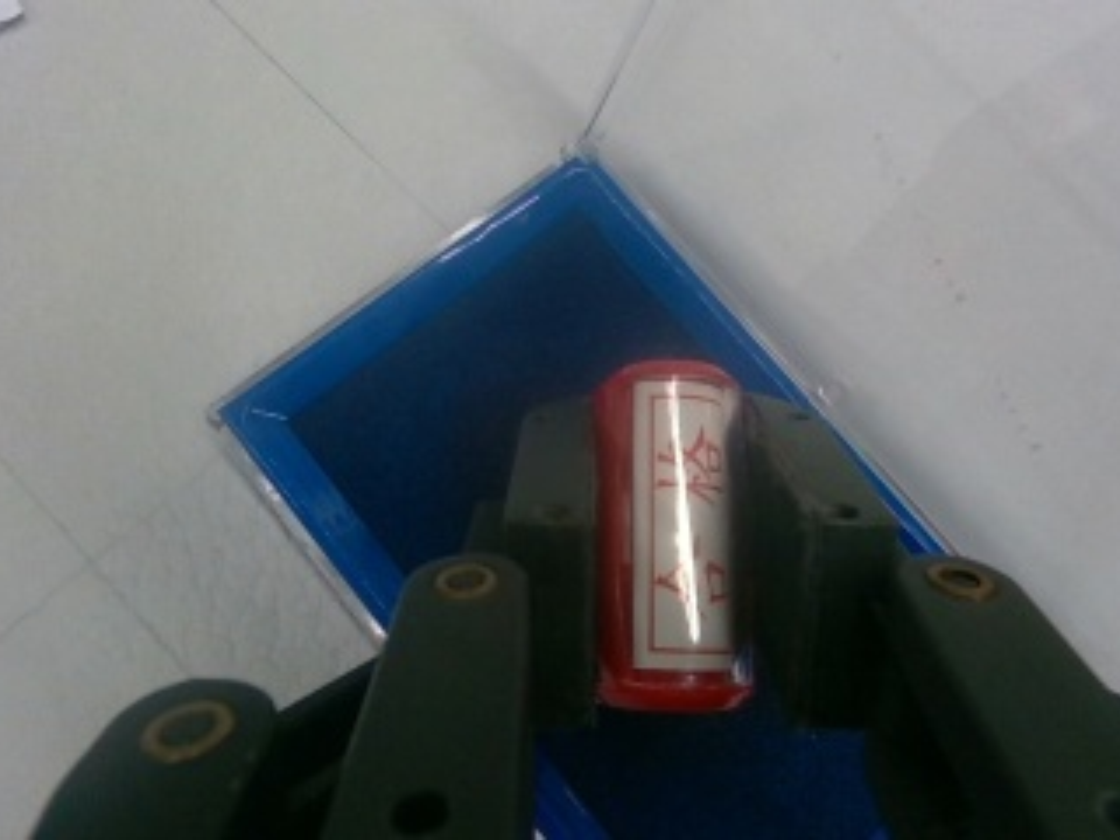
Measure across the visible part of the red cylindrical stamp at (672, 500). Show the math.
Real size ≈ 4.0 cm
Edges: (670, 361), (675, 708)
Apparent size = √((675 − 670)² + (708 − 361)²) = 347 px
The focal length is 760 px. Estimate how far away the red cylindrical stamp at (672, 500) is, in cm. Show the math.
Depth = focal length × real size / apparent size = 760 × 4.0 / 347 = 8.8 cm
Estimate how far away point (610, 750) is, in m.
0.124
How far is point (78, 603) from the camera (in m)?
0.137
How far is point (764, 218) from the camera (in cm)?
16.6
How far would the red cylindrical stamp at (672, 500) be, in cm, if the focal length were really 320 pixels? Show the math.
Depth = focal length × real size / apparent size = 320 × 4.0 / 347 = 3.7 cm
